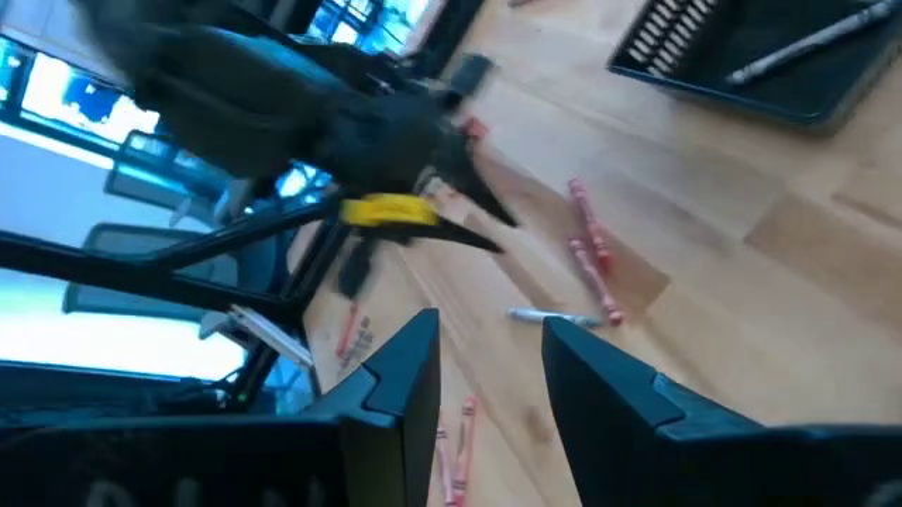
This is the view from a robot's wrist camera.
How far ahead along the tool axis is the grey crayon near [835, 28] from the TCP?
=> 0.206 m or so.
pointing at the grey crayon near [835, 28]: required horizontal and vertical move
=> Move 0.213 m to the right and 0.087 m up.
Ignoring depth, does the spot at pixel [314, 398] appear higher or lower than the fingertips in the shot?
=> The spot at pixel [314, 398] is lower in the shot.
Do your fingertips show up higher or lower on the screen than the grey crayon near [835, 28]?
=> In the picture, the fingertips appear lower than the grey crayon near [835, 28].
